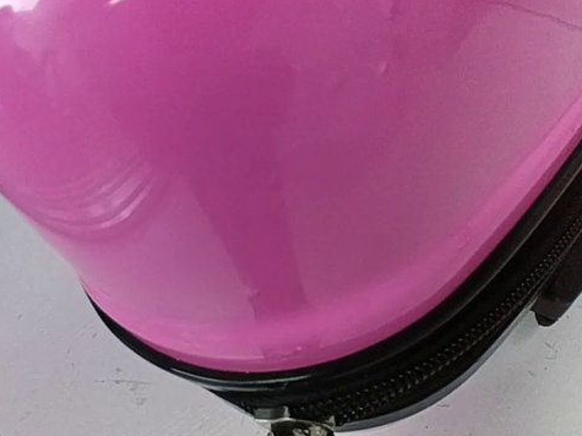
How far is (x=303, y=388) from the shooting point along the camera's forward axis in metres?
0.09

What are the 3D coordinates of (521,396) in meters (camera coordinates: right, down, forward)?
(0.111, 0.085, 0.169)

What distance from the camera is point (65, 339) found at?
247 millimetres

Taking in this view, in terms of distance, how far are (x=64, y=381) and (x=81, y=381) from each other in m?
0.01

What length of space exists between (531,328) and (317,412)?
15.7cm

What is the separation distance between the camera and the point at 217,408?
0.20 meters

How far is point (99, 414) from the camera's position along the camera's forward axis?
0.689ft

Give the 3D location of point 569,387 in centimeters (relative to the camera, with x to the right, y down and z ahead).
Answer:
(13.7, 8.2, 16.4)

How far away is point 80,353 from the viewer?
239 millimetres

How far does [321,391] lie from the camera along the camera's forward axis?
3.45 inches

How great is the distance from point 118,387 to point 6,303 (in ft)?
0.47

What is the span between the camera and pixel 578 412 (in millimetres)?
155

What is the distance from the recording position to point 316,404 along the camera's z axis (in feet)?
0.28

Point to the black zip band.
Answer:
(474, 332)
